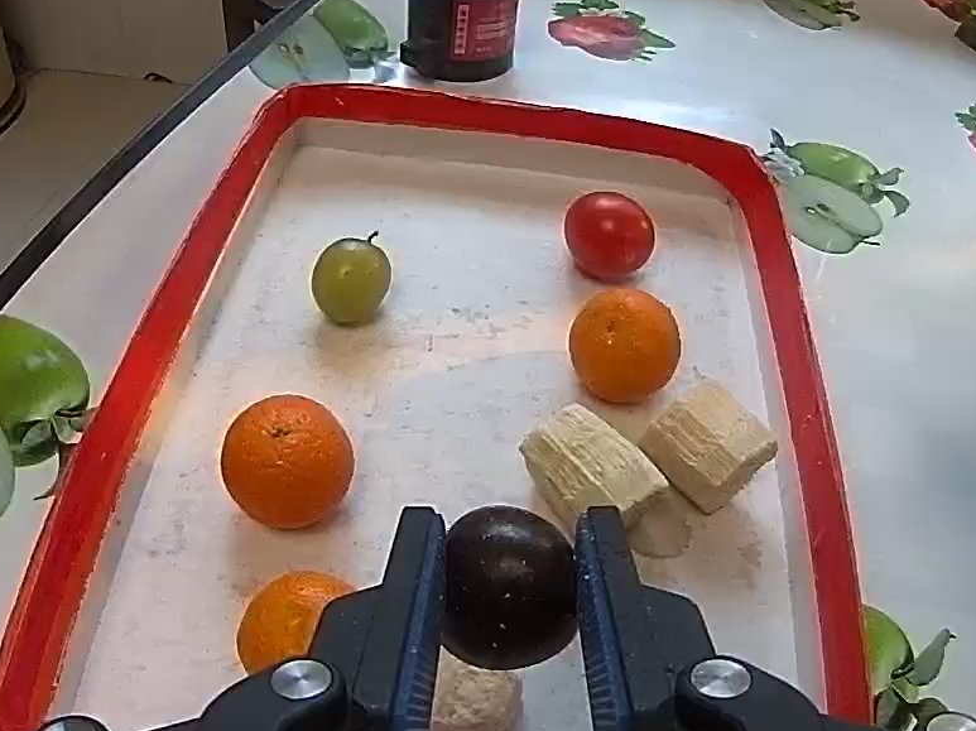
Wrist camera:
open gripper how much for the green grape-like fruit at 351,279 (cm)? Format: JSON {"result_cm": 2.7}
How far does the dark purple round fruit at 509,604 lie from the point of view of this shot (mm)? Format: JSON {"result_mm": 108}
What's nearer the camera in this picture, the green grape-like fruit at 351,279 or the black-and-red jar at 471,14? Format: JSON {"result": "green grape-like fruit"}
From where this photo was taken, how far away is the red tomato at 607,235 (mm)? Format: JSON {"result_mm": 271}
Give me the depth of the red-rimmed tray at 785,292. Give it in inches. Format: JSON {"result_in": 10.4}
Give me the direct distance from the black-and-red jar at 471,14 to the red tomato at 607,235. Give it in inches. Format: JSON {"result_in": 6.3}
